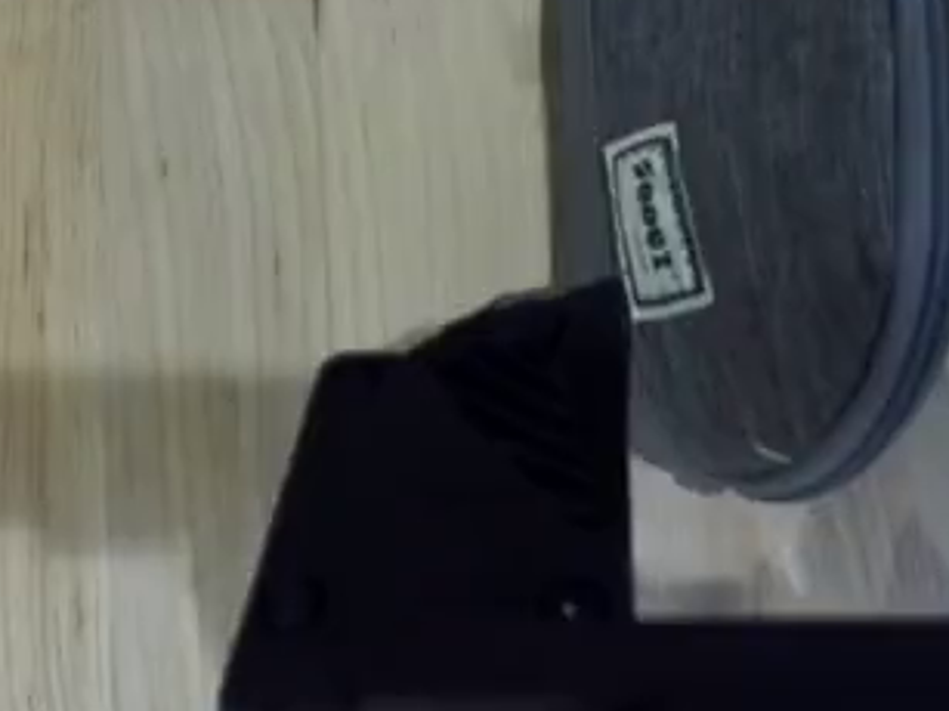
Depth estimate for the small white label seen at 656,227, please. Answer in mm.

~225 mm.

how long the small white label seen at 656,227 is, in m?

~0.038 m.

